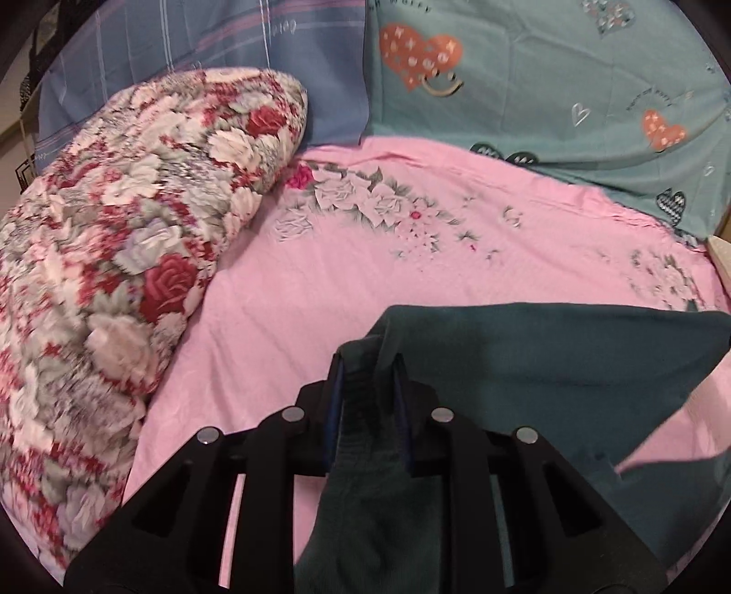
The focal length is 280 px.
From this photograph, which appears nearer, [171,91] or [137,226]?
[137,226]

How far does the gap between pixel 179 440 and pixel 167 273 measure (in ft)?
0.487

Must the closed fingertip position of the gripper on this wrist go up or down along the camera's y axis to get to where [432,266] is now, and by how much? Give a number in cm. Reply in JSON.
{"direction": "up", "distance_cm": 6.1}

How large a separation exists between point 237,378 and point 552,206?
52.0cm

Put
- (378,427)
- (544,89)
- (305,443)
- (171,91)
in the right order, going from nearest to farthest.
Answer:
1. (305,443)
2. (378,427)
3. (171,91)
4. (544,89)

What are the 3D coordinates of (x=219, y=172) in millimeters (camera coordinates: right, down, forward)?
(-171, -137, 276)

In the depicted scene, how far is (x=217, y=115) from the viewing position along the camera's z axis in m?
0.293

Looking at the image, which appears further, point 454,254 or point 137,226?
point 454,254

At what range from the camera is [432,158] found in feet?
1.466

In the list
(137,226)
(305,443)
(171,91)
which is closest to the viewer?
(305,443)

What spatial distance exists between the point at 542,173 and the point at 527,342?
18.90 inches

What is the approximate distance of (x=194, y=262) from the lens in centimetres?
24.3

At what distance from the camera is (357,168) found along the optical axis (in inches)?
17.48

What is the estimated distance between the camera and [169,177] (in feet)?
0.767

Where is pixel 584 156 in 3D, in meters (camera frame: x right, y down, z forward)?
(0.447, -0.272, 0.394)

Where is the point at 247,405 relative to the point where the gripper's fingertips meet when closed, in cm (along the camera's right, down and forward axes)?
(-9.5, 5.9, 6.8)

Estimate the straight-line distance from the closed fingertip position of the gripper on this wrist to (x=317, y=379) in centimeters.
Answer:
10.4

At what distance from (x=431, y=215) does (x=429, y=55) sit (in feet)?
1.050

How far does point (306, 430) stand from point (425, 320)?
0.286ft

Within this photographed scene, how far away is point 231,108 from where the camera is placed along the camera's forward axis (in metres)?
0.304

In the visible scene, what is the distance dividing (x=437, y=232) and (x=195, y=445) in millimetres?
337

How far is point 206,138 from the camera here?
0.275 metres

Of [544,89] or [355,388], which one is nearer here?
[355,388]

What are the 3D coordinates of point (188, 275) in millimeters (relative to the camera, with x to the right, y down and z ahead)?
(-173, -14, 237)

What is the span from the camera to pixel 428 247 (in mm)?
323

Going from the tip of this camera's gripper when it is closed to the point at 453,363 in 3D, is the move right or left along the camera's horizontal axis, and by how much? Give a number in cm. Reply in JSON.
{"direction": "right", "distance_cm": 4.5}

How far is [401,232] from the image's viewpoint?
1.120ft
